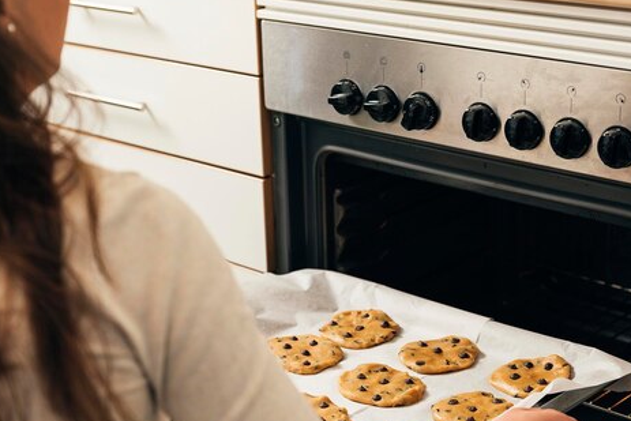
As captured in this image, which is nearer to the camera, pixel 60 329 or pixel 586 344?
pixel 60 329

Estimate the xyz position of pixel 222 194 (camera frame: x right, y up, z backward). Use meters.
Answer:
(-0.15, 0.03, -1.88)

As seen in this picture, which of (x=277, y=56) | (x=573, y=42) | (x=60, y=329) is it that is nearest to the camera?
(x=60, y=329)

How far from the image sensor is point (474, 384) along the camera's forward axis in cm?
152

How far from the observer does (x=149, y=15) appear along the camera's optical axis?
1892mm

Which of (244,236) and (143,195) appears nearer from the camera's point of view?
(143,195)

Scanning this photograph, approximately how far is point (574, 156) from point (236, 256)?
0.69m

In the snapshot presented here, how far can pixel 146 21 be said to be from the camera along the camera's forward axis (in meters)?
1.90

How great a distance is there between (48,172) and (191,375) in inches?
6.3

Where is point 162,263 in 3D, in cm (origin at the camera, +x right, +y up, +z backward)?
(-9, -3, -73)

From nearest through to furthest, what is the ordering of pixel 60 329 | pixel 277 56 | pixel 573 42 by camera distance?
1. pixel 60 329
2. pixel 573 42
3. pixel 277 56

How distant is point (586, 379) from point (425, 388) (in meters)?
0.20

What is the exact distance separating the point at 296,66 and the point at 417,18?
9.3 inches

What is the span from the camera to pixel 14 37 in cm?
72

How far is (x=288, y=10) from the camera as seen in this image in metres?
1.69

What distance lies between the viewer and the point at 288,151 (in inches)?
70.5

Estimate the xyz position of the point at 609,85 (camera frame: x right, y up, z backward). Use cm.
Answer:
(34, 14, -136)

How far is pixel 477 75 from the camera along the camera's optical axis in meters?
1.49

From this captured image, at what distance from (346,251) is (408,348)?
0.92 feet

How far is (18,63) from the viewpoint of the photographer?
720 millimetres

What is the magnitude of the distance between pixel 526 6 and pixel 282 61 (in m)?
0.43

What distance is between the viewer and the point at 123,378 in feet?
2.47
